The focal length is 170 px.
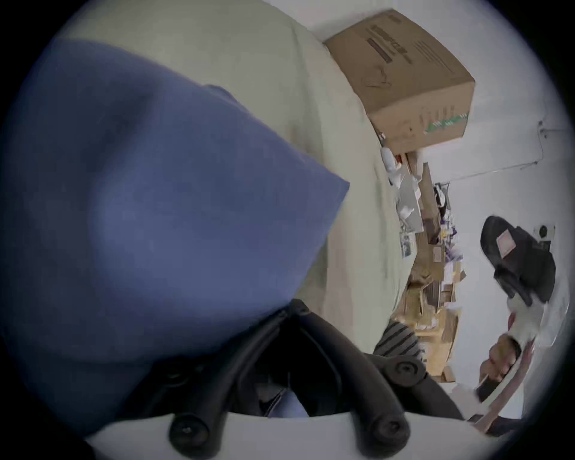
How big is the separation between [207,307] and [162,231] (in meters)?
0.036

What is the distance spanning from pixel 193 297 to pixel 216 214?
0.036m

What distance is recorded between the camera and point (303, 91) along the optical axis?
138mm

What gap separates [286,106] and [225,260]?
0.406ft

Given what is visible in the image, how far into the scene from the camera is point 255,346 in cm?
6.4

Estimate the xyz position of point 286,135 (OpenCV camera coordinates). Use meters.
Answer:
(-0.001, -0.069, 0.110)

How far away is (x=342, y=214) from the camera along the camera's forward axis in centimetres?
15.8

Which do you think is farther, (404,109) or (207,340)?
(404,109)

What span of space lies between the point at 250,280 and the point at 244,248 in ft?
0.051

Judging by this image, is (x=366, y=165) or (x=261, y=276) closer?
(x=261, y=276)

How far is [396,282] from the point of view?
0.328 m

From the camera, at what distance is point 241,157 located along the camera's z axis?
0.255 ft

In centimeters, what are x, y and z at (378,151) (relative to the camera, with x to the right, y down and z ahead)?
(24.9, -21.7, 39.4)

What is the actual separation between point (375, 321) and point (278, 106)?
0.287 m

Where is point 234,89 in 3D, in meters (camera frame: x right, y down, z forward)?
(-0.034, -0.090, 0.080)

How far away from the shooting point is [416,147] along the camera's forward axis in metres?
0.681

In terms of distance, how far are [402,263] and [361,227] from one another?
34.0 centimetres

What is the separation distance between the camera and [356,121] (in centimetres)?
27.9

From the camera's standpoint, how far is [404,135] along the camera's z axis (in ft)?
1.928

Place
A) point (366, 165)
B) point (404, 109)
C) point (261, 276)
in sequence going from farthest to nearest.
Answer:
point (404, 109)
point (366, 165)
point (261, 276)

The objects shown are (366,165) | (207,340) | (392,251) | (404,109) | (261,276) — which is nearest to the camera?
(207,340)

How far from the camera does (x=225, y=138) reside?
0.235 ft

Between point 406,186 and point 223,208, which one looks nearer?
point 223,208
